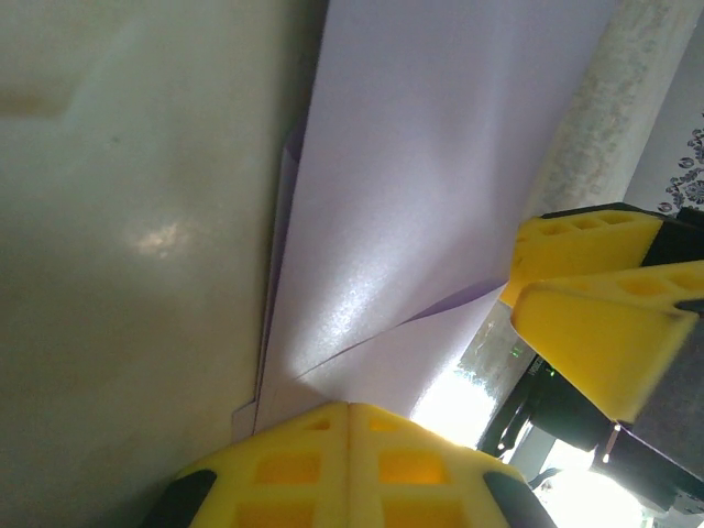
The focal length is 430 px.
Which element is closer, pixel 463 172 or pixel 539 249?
pixel 463 172

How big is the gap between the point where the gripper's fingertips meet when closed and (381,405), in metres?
0.022

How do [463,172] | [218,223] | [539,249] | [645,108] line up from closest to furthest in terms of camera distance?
[218,223]
[463,172]
[539,249]
[645,108]

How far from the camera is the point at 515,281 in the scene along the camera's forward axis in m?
0.152

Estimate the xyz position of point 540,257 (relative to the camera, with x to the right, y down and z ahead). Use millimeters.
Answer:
(68, -3, 149)

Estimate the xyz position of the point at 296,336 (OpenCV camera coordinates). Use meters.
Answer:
(-0.008, 0.011, 0.072)

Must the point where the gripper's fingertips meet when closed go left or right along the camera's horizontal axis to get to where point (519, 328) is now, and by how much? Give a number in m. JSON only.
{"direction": "right", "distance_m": 0.050}

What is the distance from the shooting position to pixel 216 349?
60 millimetres

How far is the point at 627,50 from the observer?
0.662 feet

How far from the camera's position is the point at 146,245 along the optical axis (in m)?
0.046

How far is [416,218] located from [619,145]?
29.8 centimetres

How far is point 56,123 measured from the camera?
0.035 meters

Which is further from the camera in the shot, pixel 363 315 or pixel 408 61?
pixel 363 315

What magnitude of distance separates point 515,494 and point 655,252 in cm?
13.0

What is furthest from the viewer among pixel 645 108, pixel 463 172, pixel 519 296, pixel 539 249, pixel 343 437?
pixel 645 108

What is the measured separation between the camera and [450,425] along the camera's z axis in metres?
0.210

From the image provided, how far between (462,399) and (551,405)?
22.0cm

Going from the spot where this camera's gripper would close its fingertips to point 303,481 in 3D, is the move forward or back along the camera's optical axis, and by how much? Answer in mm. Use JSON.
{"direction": "back", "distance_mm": 21}

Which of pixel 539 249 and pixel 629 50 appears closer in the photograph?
pixel 539 249

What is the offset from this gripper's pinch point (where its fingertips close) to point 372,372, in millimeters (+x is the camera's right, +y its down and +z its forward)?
(6, -10, 7)

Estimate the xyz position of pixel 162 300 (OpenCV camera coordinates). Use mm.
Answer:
(-21, 4, 50)

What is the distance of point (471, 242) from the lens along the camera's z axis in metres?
0.117

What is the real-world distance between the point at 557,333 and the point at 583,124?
0.116 metres

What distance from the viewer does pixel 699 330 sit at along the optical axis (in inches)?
3.92

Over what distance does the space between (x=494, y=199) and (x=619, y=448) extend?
0.327m

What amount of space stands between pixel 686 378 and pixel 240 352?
0.108m

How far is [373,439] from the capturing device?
0.245 feet
